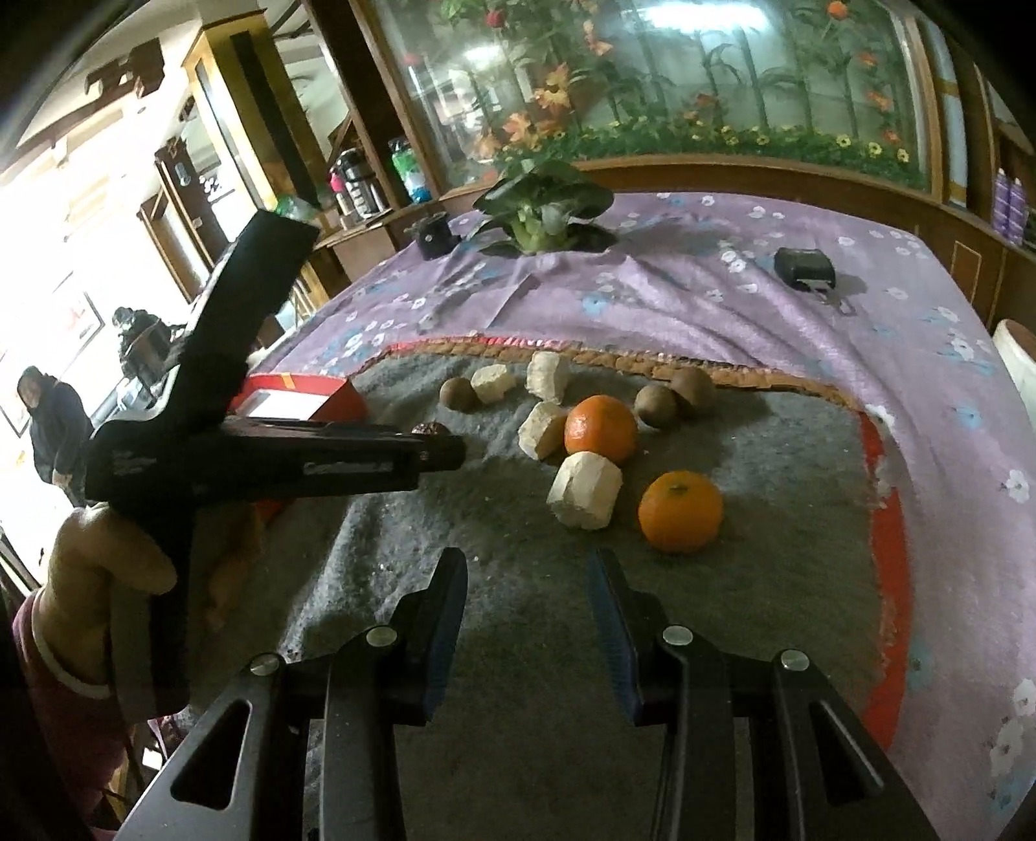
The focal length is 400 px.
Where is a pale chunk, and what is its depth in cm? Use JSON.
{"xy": [588, 483], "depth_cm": 15.9}
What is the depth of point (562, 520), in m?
0.170
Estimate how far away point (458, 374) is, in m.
0.274
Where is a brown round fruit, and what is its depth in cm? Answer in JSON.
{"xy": [656, 401], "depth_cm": 18.3}
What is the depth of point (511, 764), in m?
0.112
